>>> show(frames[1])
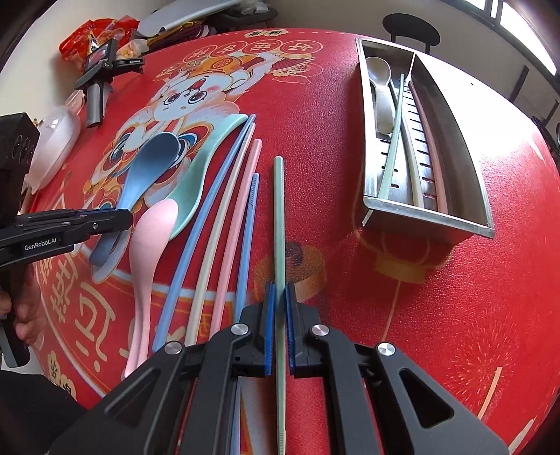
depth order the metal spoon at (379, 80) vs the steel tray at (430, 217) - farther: metal spoon
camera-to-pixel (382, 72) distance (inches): 7.5
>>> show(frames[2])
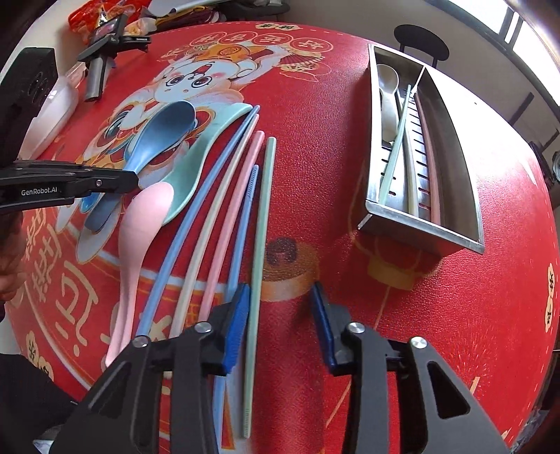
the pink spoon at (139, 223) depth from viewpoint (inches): 4.6
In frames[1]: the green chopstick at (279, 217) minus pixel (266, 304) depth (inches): 1.9
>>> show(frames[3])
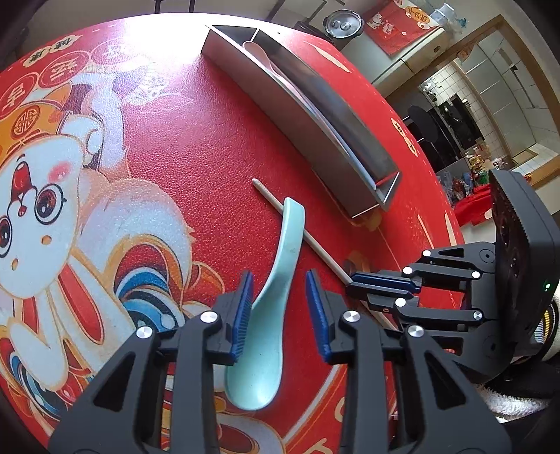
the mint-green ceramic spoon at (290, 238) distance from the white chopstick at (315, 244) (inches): 1.5
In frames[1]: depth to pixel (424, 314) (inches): 4.4
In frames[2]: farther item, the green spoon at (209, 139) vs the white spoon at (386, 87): white spoon
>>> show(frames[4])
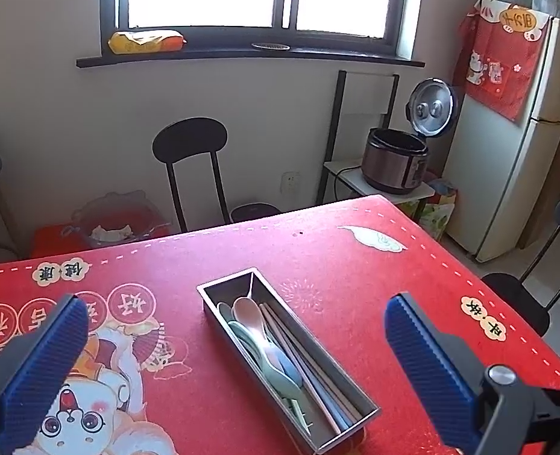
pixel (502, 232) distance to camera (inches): 72.1
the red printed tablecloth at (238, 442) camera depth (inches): 14.9
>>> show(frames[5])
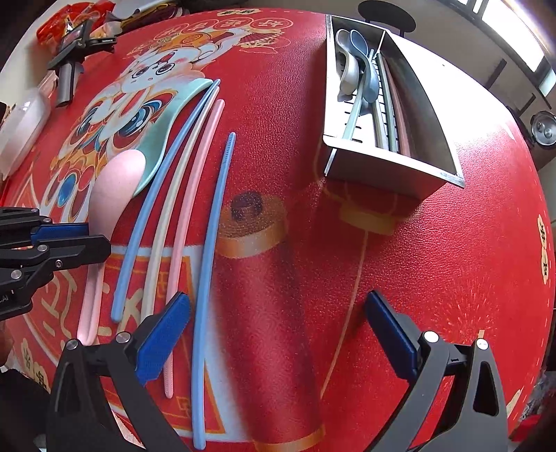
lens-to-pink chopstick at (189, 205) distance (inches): 5.1
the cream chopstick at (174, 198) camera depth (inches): 5.2
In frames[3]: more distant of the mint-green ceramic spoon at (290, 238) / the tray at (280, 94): tray
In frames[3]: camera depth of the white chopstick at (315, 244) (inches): 6.7
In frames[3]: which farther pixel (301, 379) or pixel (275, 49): pixel (275, 49)
